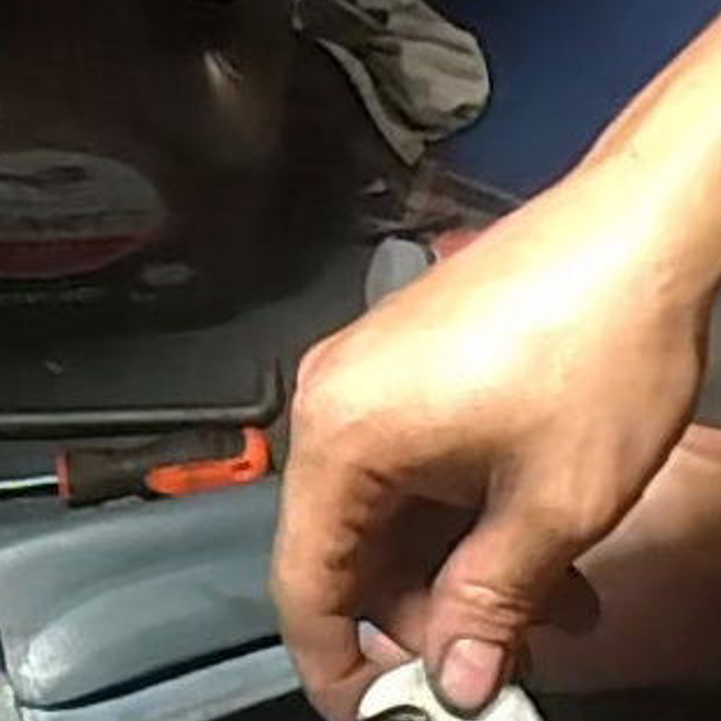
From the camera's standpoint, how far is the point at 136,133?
576mm

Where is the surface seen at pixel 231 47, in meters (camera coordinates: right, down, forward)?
(-0.054, -0.128, 0.603)

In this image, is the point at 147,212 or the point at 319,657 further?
the point at 147,212

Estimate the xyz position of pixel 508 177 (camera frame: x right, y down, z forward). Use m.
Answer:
(0.077, -0.096, 0.791)

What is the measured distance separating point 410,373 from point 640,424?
1.90 inches

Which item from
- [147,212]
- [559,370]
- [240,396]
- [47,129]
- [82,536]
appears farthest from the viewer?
[240,396]

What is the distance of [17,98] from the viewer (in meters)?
0.540

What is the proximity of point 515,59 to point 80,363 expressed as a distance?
0.271 meters

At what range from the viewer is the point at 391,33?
741 mm

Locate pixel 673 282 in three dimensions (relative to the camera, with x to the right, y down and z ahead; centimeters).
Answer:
(6.2, -1.5, 30.2)

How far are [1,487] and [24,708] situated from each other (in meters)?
0.249

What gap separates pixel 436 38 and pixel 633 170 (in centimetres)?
44.6

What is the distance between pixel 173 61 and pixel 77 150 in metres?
0.051

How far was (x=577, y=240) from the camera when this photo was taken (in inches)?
12.23

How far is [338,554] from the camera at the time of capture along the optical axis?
0.316 meters

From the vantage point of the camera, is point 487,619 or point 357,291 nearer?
point 487,619

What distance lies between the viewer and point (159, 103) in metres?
0.578

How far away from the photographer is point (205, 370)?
0.724 m

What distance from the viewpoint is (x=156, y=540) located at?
1.535 feet

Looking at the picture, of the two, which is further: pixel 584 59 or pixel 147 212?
pixel 584 59

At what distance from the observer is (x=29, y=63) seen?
0.527 meters

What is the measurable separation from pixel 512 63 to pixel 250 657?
0.411m

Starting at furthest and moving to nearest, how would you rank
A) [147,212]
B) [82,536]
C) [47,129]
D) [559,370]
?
[147,212] → [47,129] → [82,536] → [559,370]
